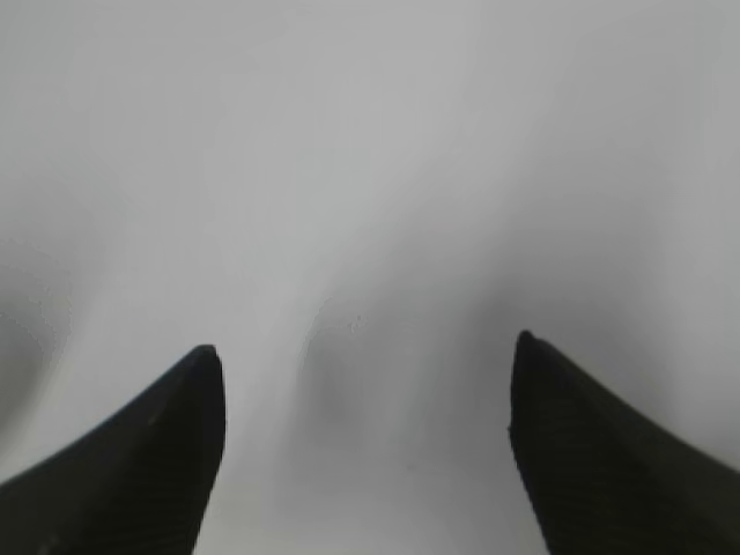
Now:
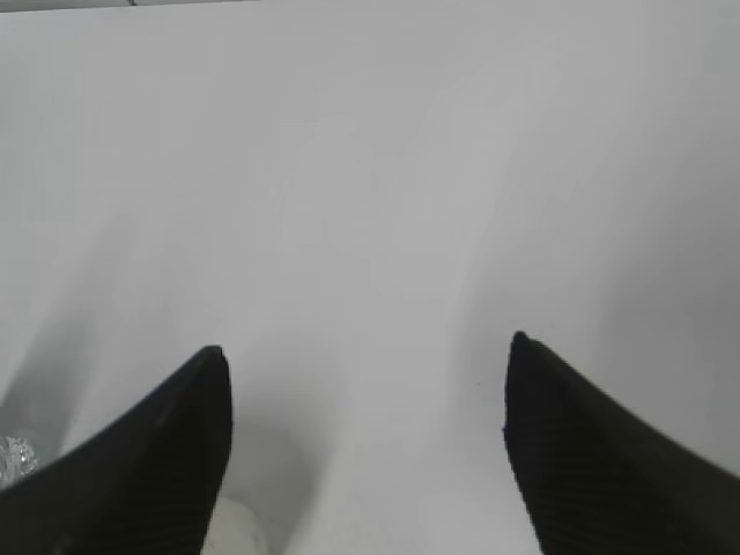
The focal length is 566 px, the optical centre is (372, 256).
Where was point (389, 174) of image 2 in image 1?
[218, 50]
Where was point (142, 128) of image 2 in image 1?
out of view
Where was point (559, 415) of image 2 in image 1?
on the gripper
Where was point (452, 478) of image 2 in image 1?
[253, 409]
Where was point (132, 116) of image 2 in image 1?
out of view
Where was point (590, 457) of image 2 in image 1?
on the gripper
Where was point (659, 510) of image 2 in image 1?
on the gripper
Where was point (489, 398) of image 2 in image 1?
[311, 314]
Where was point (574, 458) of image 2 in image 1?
on the gripper
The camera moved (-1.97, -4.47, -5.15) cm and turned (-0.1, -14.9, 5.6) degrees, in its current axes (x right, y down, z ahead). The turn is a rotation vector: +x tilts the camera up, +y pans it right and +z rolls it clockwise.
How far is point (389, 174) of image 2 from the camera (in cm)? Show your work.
Match in image 1: (218, 50)
Lens distortion: small
Without the rotation = (218, 50) rotated by (0.1, 14.9, -5.6) degrees = (350, 65)
Shift in y = 65 - 174 = -109 px
Pixels from centre = 65 - 256 = -191 px
Depth = (focal length * move down - pixels from centre * move ahead) / shift = (566 * (-4.47) - (-191) * (-5.15)) / (-109) = (-2530.02 - 983.65) / (-109) = -3513.67 / (-109) = 32.2 cm
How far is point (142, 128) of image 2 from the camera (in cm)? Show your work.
Match in image 1: out of view, so can't triangulate
Estimated depth ~ 42.5 cm
